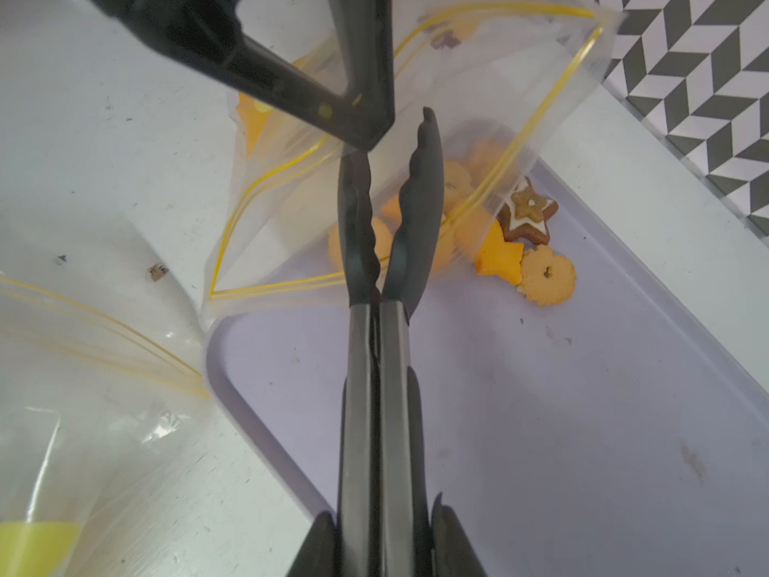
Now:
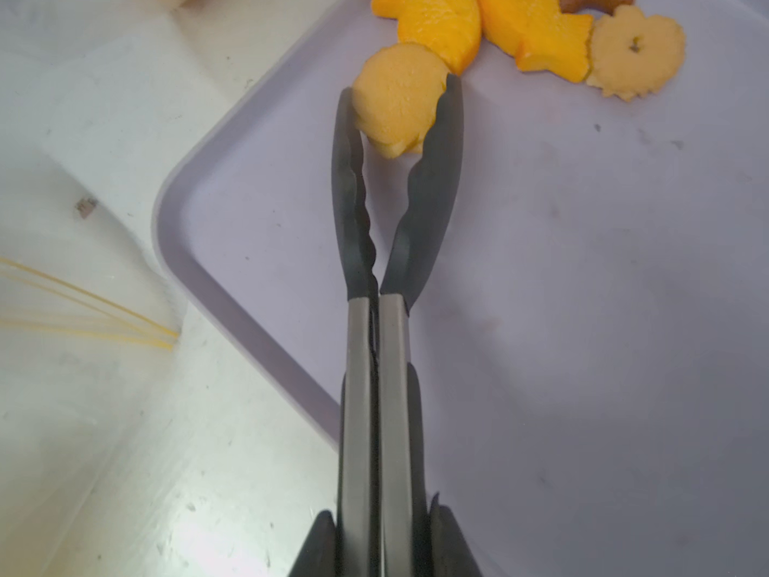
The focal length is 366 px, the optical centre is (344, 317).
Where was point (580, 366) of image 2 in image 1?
[490, 469]
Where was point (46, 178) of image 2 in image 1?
[127, 242]
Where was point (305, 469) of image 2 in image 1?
[297, 513]
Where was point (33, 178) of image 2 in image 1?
[116, 239]
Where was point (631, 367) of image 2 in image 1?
[520, 475]
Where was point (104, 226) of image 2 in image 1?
[170, 291]
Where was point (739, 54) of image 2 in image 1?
[609, 283]
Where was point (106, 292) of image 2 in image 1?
[163, 346]
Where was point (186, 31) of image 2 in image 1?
[260, 158]
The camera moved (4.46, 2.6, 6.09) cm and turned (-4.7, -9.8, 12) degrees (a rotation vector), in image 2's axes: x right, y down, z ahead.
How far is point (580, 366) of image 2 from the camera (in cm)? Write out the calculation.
In image 1: (490, 469)
Lens distortion: small, but non-square pixels can throw off triangulation
Estimated depth ≈ 14.9 cm
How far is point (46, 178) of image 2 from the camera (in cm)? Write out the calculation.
In image 1: (127, 242)
Lens distortion: small, but non-square pixels can throw off triangulation
Estimated depth ≈ 17.7 cm
